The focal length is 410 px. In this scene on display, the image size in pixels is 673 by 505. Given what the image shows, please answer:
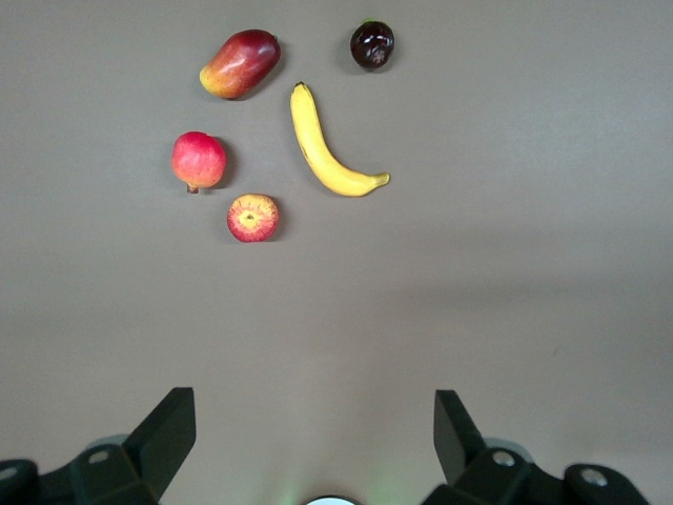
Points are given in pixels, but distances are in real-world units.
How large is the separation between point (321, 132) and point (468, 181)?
9.28 inches

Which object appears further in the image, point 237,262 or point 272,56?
point 237,262

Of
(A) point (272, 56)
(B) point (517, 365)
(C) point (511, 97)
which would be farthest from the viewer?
(B) point (517, 365)

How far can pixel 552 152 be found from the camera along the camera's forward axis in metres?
0.61

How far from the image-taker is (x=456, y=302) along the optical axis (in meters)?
0.66

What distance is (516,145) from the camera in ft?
2.01

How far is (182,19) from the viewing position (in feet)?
1.95

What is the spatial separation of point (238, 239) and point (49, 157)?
33.7cm

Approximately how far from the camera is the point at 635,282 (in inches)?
25.19

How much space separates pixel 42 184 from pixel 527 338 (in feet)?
2.68

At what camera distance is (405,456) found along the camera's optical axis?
0.70m

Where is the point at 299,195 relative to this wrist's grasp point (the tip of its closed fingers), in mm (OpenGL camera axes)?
(-53, 158, -470)

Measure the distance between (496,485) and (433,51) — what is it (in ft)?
2.04

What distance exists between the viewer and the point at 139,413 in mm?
705

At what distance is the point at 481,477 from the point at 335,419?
0.64 metres

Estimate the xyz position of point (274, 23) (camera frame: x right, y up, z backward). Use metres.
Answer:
(-0.095, 0.342, -0.593)

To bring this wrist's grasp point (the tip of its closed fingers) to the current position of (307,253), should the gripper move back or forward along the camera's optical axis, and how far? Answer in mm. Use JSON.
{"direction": "forward", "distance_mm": 485}

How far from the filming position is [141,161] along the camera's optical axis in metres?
0.63

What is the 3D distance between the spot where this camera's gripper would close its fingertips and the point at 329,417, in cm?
57.2

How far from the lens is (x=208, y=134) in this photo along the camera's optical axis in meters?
0.62

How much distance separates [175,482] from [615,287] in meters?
0.82

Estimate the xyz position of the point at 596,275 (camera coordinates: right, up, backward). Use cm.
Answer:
(40.7, -2.9, -64.0)

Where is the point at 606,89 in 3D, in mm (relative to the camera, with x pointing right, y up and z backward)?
(393, 246, -595)

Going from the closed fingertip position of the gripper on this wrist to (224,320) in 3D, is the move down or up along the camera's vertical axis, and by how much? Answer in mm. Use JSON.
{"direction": "down", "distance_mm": 42}

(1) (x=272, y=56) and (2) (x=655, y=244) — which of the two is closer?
(1) (x=272, y=56)

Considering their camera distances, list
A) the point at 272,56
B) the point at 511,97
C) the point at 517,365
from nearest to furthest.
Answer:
the point at 272,56, the point at 511,97, the point at 517,365

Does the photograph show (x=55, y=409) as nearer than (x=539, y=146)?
No
